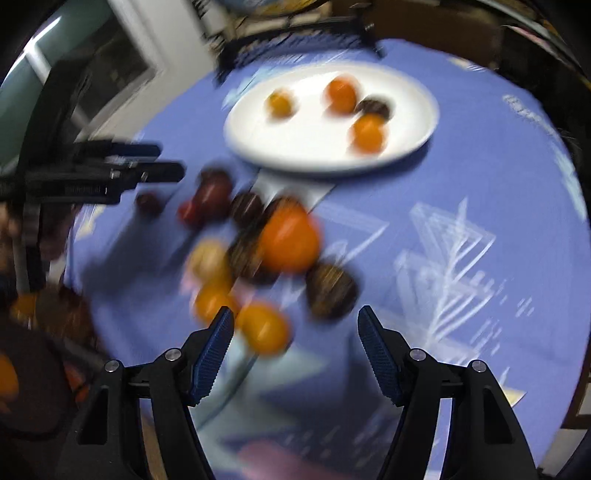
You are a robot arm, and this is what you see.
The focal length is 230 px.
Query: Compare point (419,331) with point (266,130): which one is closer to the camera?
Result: Point (419,331).
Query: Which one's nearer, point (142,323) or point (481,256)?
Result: Point (481,256).
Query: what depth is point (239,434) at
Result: 131 mm.
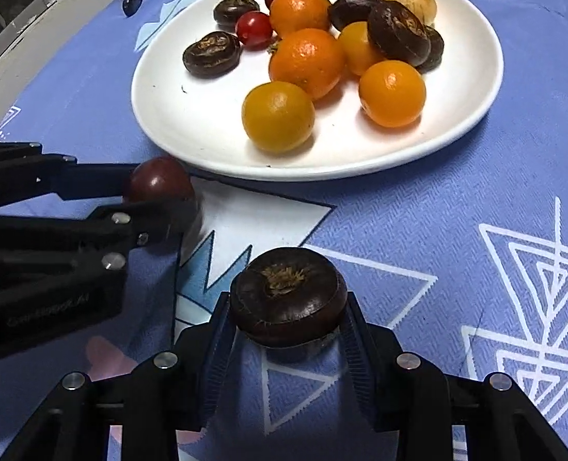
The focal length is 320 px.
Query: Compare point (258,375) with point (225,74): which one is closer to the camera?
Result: Point (258,375).
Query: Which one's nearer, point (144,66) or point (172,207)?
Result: Point (172,207).
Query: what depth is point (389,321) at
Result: 130 mm.
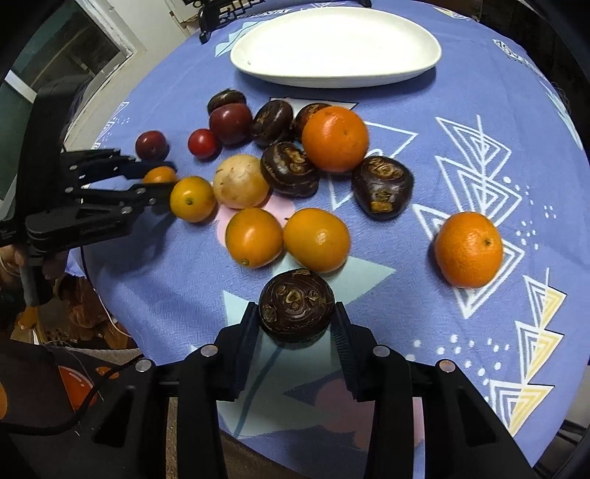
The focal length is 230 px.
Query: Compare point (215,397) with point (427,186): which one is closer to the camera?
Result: Point (215,397).
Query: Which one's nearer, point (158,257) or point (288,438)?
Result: Point (288,438).
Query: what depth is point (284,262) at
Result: 149 mm.
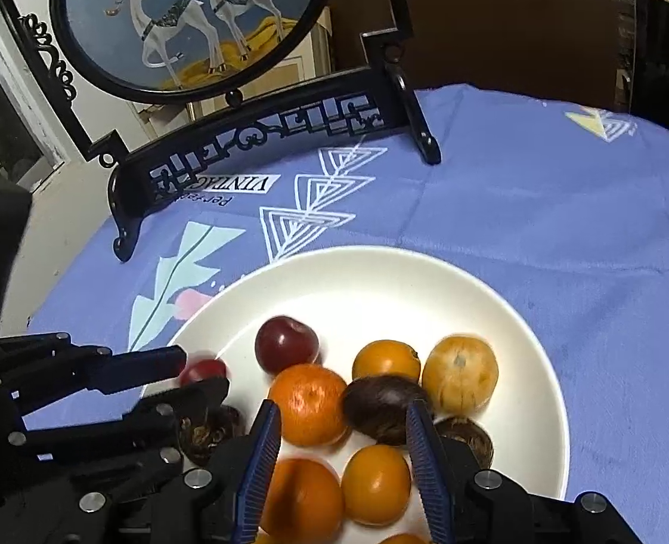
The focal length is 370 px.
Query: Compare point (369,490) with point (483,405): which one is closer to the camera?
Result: Point (369,490).
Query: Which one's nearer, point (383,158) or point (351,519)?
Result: Point (351,519).
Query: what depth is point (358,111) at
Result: 396 mm.
